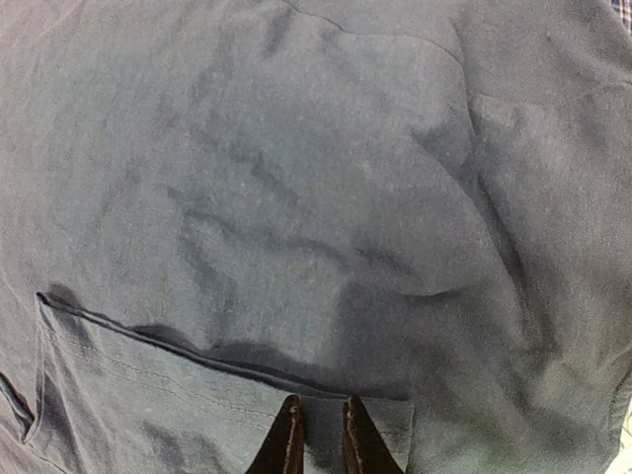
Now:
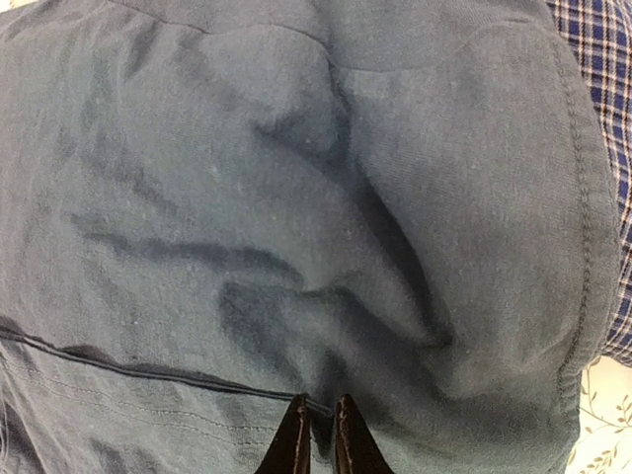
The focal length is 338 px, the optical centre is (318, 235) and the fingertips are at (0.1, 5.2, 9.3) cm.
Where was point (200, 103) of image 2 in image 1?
[355, 99]
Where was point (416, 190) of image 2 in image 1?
[540, 211]
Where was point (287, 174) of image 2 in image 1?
[436, 181]
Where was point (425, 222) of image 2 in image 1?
[544, 240]
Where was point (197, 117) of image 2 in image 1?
[353, 112]
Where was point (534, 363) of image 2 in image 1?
[602, 373]
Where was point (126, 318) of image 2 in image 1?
[220, 305]
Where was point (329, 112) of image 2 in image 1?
[466, 129]
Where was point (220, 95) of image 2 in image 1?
[372, 95]
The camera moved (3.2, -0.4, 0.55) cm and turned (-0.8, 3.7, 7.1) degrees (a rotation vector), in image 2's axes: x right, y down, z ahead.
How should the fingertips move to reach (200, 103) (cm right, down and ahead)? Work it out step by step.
Match in image 1: (355, 99)
Lens distortion: too large to triangulate
Depth ≈ 8.6 cm
Right of the camera ≈ -3.3 cm
Down from the camera ≈ -3.7 cm
From the fingertips = (right, down, depth) - fingertips = (-3.3, -3.7, 8.6) - (0.1, 5.2, 9.3) = (-3.4, -8.9, -0.7) cm
Would the fingertips close on that exact spot? no
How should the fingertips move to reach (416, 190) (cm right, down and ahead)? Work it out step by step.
Match in image 1: (540, 211)
Lens distortion: too large to triangulate
Depth ≈ 7.7 cm
Right of the camera = (x - centre x) * depth / focal length = (416 - 318) * 7.7 / 338 = 2.2 cm
Down from the camera = (y - centre y) * depth / focal length = (190 - 235) * 7.7 / 338 = -1.0 cm
From the fingertips = (right, down, depth) - fingertips = (2.2, -1.0, 7.7) - (0.1, 5.2, 9.3) = (2.1, -6.2, -1.6) cm
Would the fingertips close on that exact spot? no
